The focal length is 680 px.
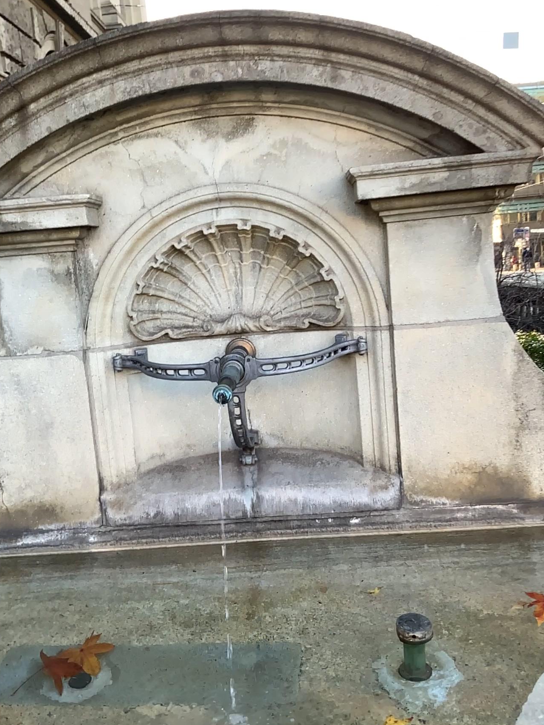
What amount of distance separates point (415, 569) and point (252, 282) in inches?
37.9

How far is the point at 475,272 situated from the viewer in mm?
1912

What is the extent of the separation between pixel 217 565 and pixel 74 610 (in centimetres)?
47

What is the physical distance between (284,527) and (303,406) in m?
0.37

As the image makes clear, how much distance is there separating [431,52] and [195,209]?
0.77 m

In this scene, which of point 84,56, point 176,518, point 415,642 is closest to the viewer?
point 415,642

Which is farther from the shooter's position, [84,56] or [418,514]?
[418,514]

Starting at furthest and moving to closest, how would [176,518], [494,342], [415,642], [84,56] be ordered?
[176,518] → [494,342] → [84,56] → [415,642]

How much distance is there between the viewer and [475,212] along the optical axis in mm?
1858

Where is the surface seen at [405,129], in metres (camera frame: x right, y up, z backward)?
(0.37, 0.64, -1.84)

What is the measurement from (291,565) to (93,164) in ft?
4.37

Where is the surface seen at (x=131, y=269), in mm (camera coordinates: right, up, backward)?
(-417, 277, -2002)

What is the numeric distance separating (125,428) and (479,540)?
1123 mm

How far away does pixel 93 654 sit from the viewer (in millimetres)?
2011

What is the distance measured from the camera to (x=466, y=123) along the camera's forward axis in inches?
68.2

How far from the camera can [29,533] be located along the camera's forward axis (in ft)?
6.96

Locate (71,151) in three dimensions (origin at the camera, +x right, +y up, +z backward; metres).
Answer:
(-0.57, 0.60, -1.89)

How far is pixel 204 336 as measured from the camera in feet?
6.96

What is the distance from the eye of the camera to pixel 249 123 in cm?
190

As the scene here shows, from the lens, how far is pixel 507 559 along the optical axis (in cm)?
194

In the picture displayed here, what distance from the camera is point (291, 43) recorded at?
5.51 ft

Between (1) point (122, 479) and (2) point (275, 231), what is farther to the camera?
(1) point (122, 479)
